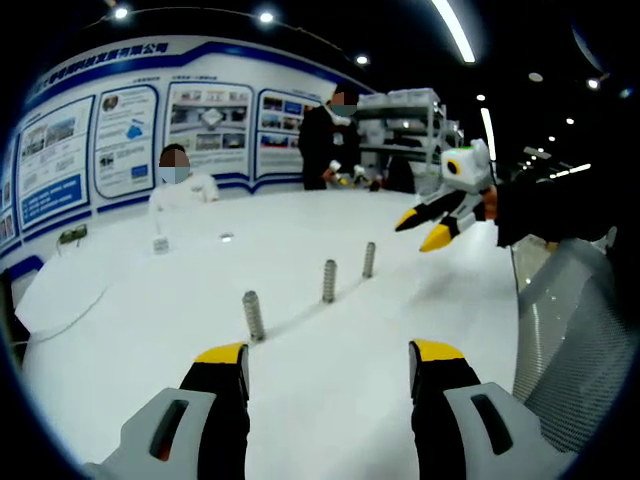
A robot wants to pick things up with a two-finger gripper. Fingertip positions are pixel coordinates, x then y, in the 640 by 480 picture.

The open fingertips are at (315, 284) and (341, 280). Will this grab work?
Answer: Yes

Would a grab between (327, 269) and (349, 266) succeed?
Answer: No

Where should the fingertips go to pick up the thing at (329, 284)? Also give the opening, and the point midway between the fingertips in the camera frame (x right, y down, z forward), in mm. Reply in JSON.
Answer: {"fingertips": [[316, 285], [341, 281]], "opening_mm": 34, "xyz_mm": [6, 48, 265]}

